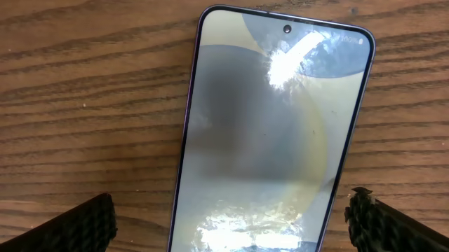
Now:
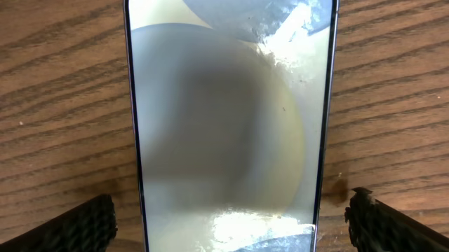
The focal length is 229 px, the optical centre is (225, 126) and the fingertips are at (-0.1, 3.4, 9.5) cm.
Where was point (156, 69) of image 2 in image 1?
[214, 81]
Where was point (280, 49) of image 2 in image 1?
[320, 83]
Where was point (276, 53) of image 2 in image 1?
[316, 85]
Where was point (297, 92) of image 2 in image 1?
[328, 120]
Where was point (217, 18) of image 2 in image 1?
[273, 49]
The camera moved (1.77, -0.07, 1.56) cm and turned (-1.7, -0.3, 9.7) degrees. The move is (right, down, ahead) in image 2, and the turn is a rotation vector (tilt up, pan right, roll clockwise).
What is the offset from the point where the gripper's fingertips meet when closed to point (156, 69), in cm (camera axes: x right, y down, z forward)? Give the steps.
Same point in image 1: (214, 81)
Lens distortion: small
Corrected for the turn = (214, 81) rotated by (1.7, 0.3, -9.7) degrees = (207, 76)
Parallax in x = 207 - 156 = 51 px
Pixels from centre = 207 - 225 = -18 px
Depth = (focal length * move right - pixels from centre * move ahead) / parallax = (229 * 1.77 - (-18) * 1.56) / 51 = (405.33 - (-28.08)) / 51 = 433.41 / 51 = 8.5 cm
Right of the camera = (x - centre x) * depth / focal length = (156 - 225) * 8.5 / 229 = -2.6 cm
Down from the camera = (y - centre y) * depth / focal length = (69 - 126) * 8.5 / 229 = -2.1 cm
Offset = (right, down, depth) - fingertips = (-2.6, -2.1, 8.5) - (-0.1, 3.4, 9.5) = (-2.5, -5.5, -1.0) cm
Between the fingers? no
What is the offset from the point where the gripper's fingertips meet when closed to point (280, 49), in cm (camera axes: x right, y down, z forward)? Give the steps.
Same point in image 1: (320, 83)
Lens distortion: small
Corrected for the turn = (320, 83) rotated by (1.7, 0.3, -9.7) degrees = (313, 60)
Parallax in x = 313 - 280 = 33 px
Pixels from centre = 313 - 225 = 88 px
Depth = (focal length * move right - pixels from centre * move ahead) / parallax = (229 * 1.77 - 88 * 1.56) / 33 = (405.33 - 137.28) / 33 = 268.05 / 33 = 8.1 cm
Right of the camera = (x - centre x) * depth / focal length = (280 - 225) * 8.1 / 229 = 1.9 cm
Down from the camera = (y - centre y) * depth / focal length = (49 - 126) * 8.1 / 229 = -2.7 cm
Offset = (right, down, depth) - fingertips = (1.9, -2.7, 8.1) - (-0.1, 3.4, 9.5) = (2.0, -6.1, -1.4) cm
Between the fingers? no
